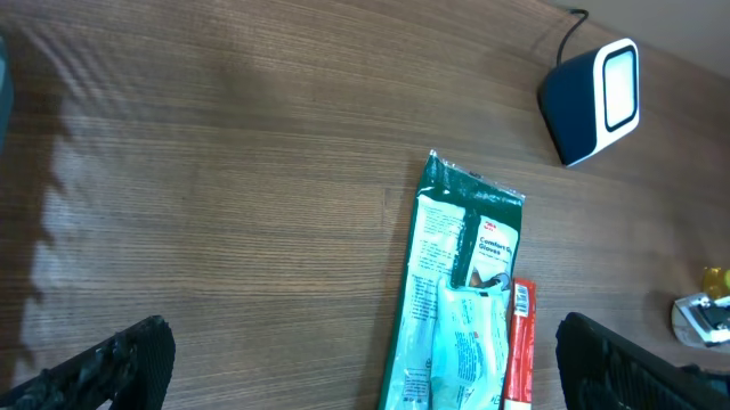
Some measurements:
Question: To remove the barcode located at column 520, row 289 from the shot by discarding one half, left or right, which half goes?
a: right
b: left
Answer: a

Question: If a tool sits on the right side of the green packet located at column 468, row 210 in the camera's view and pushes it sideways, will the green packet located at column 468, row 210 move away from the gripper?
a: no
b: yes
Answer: a

